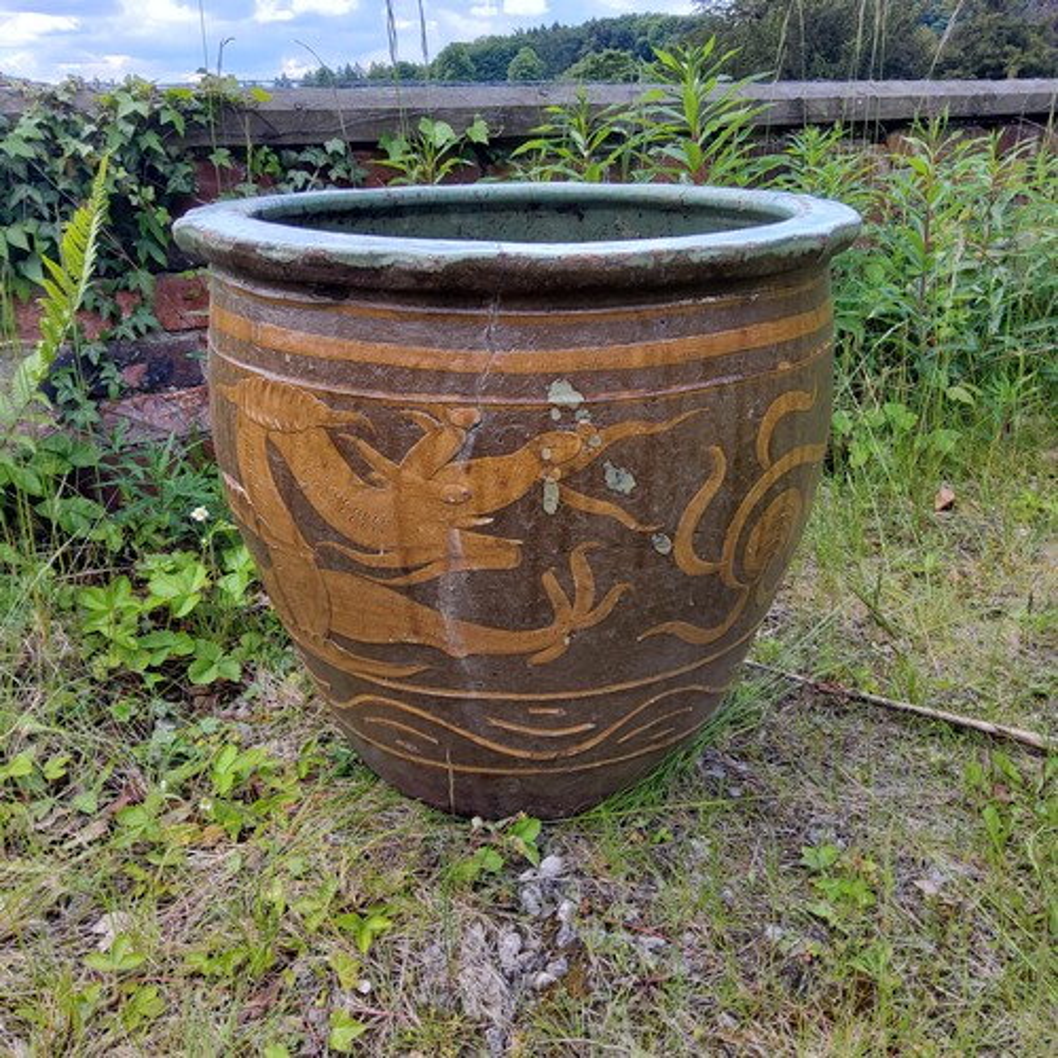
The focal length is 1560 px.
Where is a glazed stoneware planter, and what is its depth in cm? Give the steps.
Location: (521, 458)
Edge pixels: (496, 813), (540, 185)
Size in the image = √((540 − 496)² + (813 − 185)²) = 630 px
True size ≈ 66.0 cm
Distance = focal length × true size / size in the image = 1560 × 66.0 / 630 = 163.4 cm
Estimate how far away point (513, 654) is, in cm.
167.7
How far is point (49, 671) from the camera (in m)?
2.214
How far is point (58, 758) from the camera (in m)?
2.065
